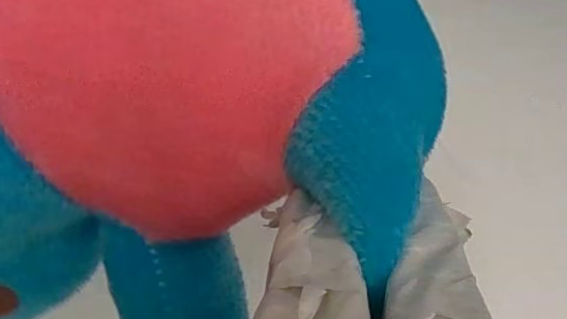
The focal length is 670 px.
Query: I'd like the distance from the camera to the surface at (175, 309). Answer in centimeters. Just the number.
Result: 12.4
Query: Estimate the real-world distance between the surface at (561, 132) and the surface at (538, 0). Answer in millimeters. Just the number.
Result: 127
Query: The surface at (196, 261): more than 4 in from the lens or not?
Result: Yes
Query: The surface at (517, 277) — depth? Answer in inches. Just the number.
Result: 12.5
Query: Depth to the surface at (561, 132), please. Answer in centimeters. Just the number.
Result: 38.9
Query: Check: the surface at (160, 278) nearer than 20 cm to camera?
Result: Yes
